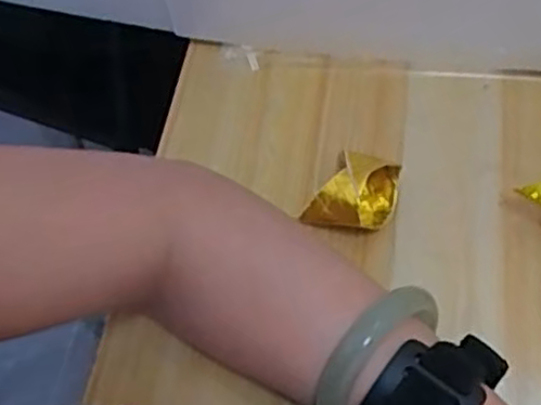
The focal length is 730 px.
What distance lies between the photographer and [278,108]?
40.7 cm

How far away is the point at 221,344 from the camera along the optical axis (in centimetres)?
29.3

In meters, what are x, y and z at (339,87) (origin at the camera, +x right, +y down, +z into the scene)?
(0.040, -0.066, 0.414)

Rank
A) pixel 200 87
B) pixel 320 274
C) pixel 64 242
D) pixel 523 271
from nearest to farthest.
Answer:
pixel 64 242 < pixel 320 274 < pixel 523 271 < pixel 200 87

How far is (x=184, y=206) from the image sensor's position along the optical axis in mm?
294

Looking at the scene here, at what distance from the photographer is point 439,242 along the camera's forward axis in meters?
0.356

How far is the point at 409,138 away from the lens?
15.46 inches

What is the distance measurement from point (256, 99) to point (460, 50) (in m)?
0.118

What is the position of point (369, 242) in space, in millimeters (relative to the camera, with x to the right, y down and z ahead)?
(49, 19, 359)

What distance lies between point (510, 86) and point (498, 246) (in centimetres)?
10.2

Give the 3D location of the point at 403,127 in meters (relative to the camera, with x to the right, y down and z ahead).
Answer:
(0.074, -0.042, 0.398)

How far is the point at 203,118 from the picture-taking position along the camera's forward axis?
408mm

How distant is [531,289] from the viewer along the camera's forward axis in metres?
0.339

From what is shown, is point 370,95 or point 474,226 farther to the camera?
point 370,95

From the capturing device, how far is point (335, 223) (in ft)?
1.149

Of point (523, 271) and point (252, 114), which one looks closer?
point (523, 271)

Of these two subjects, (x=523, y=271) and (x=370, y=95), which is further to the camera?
(x=370, y=95)

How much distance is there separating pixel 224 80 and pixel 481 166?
0.152 metres

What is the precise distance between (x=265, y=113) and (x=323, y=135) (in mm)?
35

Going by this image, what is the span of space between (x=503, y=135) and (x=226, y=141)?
0.492ft

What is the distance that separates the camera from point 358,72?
1.364ft

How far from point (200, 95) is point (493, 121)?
0.539 feet

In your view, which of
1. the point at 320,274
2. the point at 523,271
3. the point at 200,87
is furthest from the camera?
the point at 200,87
